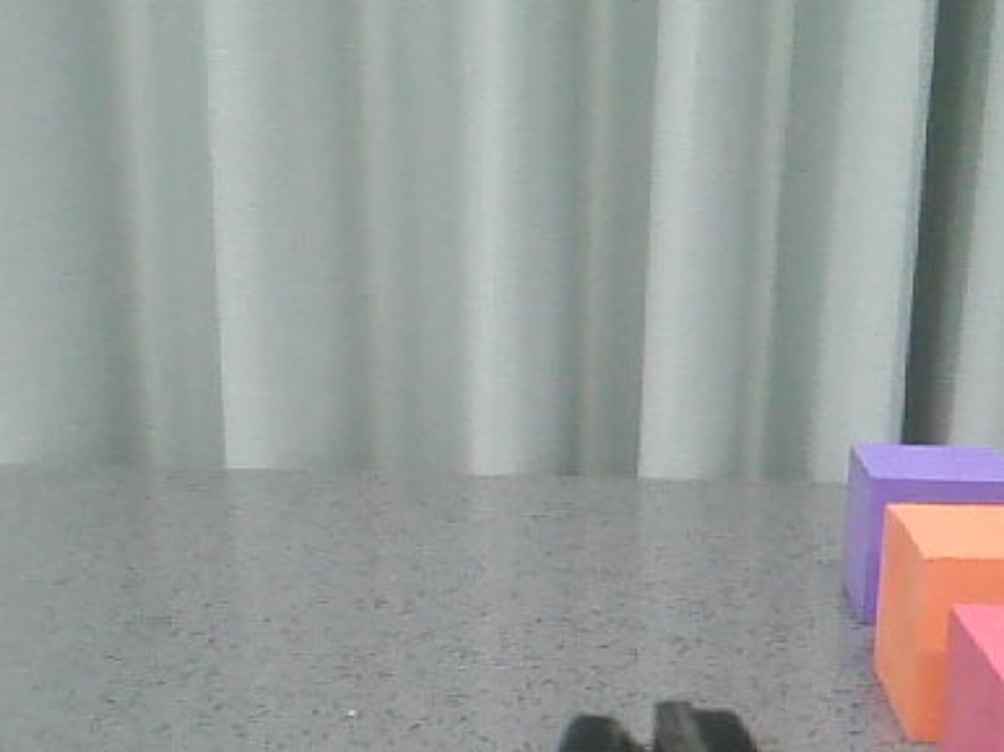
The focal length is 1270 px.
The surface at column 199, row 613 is 0.0 centimetres above the tabletop.
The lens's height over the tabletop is 17.5 centimetres.
